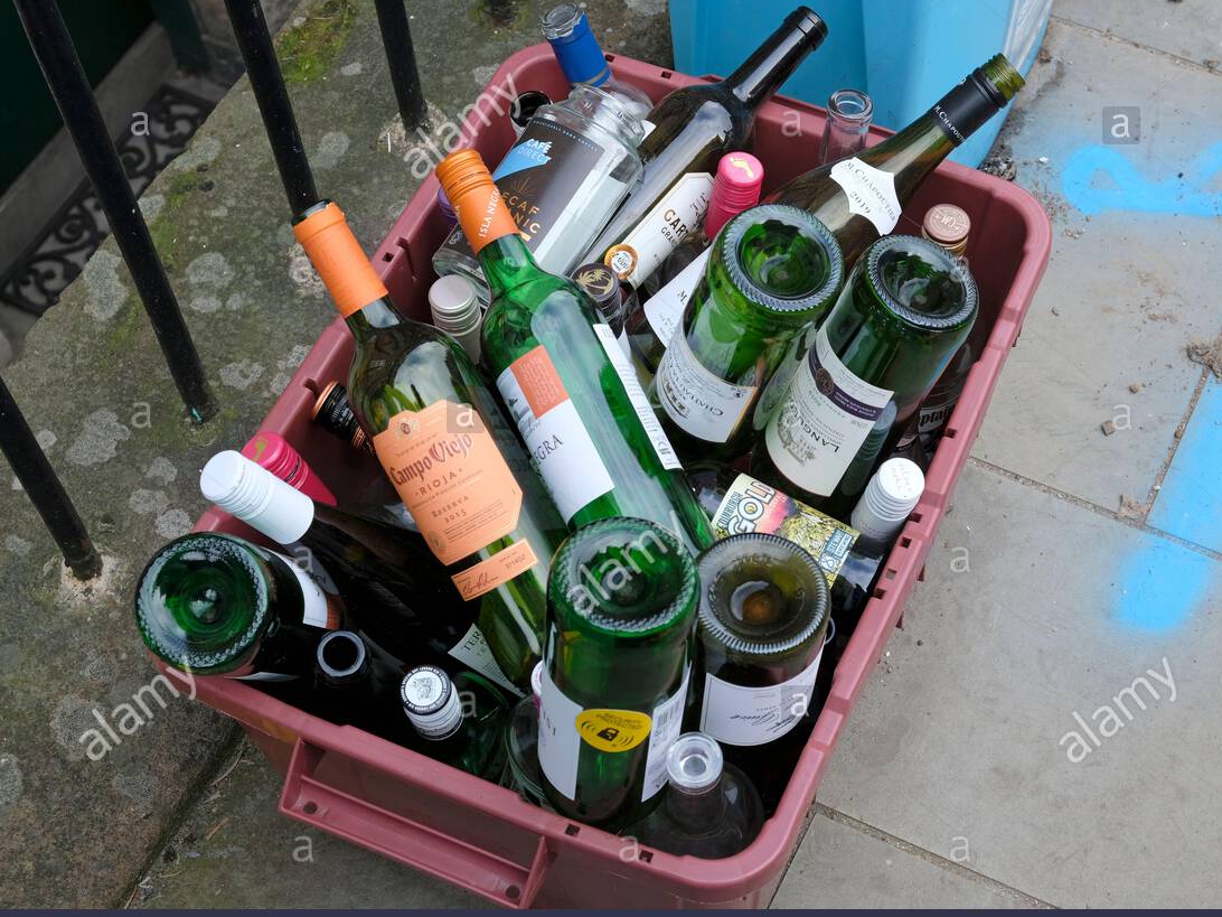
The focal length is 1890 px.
> Grasp planning: width of the white plastic cap at (256, 496) (inches)? Spell it out.
one inch
> Check whether the width of the green glass wine bottle at (442, 447) is under 6.2 inches. Return a boolean.
true
> Looking at the picture, what's the actual width of the pink plastic crate at (488, 813) (inches)? Spell it out.
thirteen inches
> What depth does the camera see the pink plastic crate at (488, 813) at (inches)? Spell it out.
thirty-seven inches
